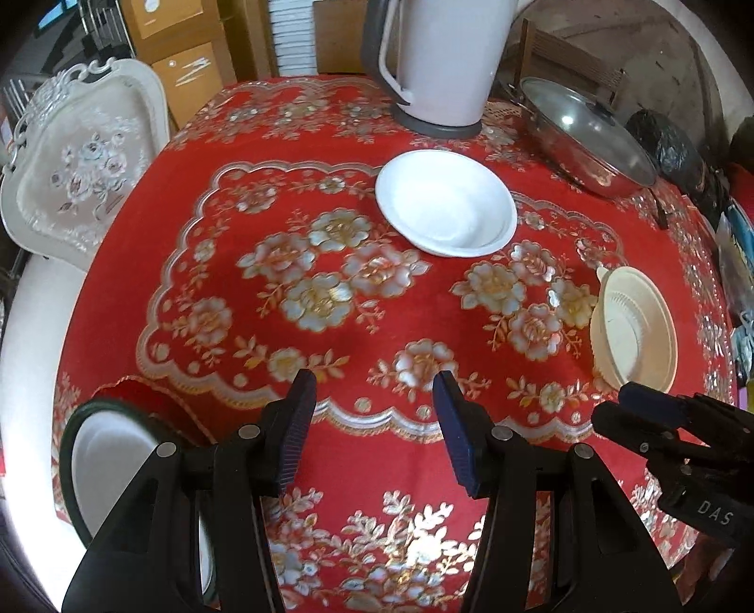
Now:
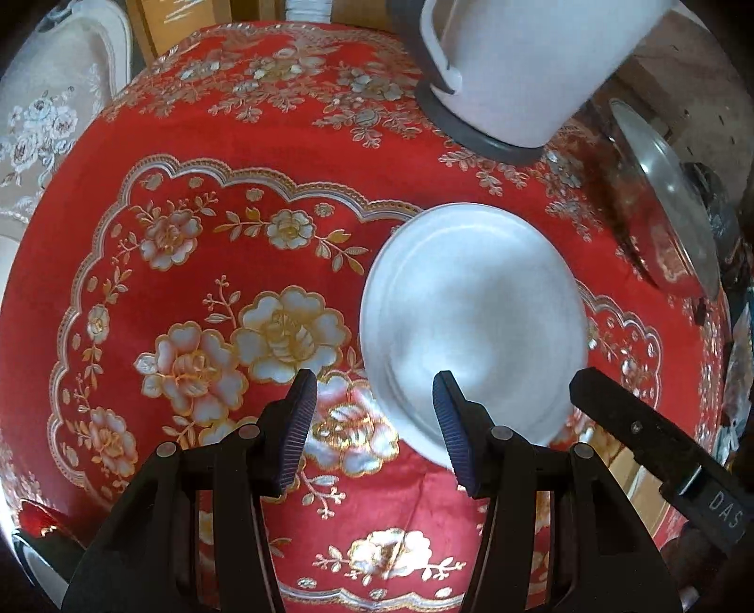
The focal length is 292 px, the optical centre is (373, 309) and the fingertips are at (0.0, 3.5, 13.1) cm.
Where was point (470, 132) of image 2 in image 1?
[426, 125]
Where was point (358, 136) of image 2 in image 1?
[360, 139]
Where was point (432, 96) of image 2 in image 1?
[400, 111]
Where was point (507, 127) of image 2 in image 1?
[448, 116]
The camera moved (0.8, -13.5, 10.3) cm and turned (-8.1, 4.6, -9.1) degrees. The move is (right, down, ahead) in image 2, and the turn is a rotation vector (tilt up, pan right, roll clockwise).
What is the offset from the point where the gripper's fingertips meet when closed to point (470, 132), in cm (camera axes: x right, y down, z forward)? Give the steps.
Match in image 1: (426, 125)
Lens distortion: too large to triangulate
Estimated depth ≈ 19.8 cm
Right of the camera ≈ 7.9 cm
Down from the camera ≈ -14.5 cm
Offset = (right, down, depth) - fingertips = (7.9, -14.5, 19.8) - (0.0, 3.5, 13.1) = (7.9, -18.0, 6.7) cm
If I closed now, would that point be between the fingertips? no
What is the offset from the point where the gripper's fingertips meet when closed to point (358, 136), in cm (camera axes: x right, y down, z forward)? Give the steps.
Match in image 1: (360, 139)
Lens distortion: too large to triangulate
Estimated depth ≈ 19.3 cm
Right of the camera ≈ -1.2 cm
Down from the camera ≈ -13.0 cm
Offset = (right, down, depth) - fingertips = (-1.2, -13.0, 19.3) - (0.0, 3.5, 13.1) = (-1.2, -16.5, 6.2) cm
If I closed now, would that point be between the fingertips? no
